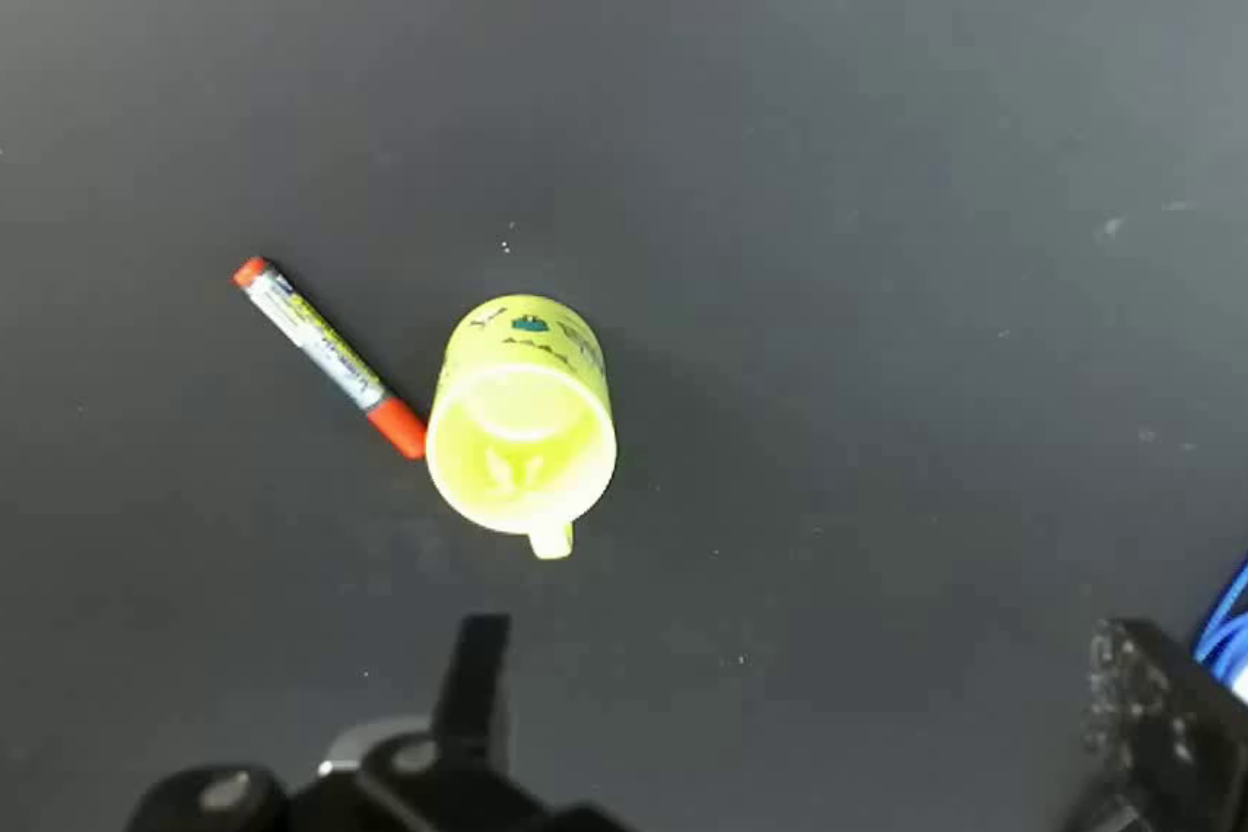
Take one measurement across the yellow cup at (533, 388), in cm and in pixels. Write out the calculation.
True size ≈ 11.9 cm
Edges: (500, 531), (554, 302)
Apparent size = √((554 - 500)² + (531 - 302)²) = 235 px
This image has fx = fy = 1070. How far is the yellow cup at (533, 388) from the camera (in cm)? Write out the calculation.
Depth = focal length × true size / apparent size = 1070 × 11.9 / 235 = 54.2 cm
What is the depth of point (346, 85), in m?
0.495
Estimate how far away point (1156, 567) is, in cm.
65.6
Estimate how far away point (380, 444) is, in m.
0.591
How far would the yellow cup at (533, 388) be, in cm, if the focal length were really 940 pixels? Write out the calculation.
Depth = focal length × true size / apparent size = 940 × 11.9 / 235 = 47.6 cm
